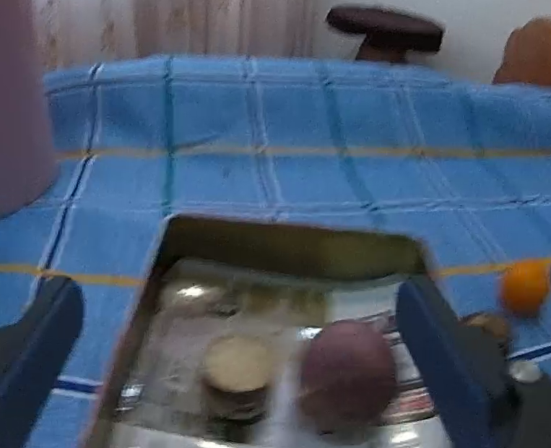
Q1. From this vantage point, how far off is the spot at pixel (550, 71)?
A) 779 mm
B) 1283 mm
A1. B) 1283 mm

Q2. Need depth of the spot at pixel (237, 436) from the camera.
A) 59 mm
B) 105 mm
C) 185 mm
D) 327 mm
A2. C) 185 mm

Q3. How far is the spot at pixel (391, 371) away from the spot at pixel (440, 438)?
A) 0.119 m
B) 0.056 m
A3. B) 0.056 m

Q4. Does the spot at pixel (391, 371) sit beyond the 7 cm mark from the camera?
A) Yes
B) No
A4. A) Yes

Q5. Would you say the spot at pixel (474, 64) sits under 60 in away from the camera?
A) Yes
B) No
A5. B) No

